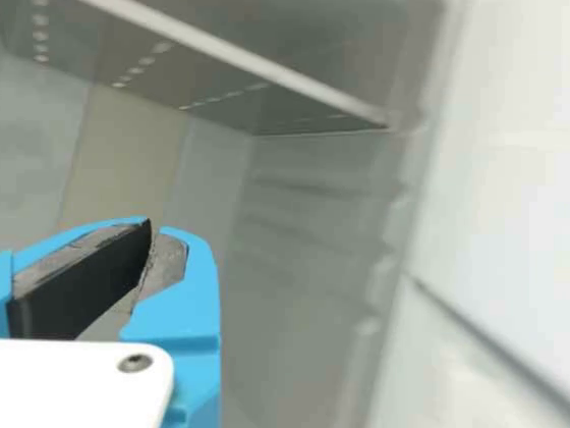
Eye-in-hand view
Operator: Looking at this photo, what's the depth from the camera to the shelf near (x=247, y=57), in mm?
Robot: 267
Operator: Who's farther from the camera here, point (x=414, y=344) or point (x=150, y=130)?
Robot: point (x=150, y=130)
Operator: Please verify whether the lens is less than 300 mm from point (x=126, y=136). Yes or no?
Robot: No
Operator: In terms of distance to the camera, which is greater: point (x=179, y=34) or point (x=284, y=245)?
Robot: point (x=284, y=245)
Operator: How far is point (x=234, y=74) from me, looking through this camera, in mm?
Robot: 289
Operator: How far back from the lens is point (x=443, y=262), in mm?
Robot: 262
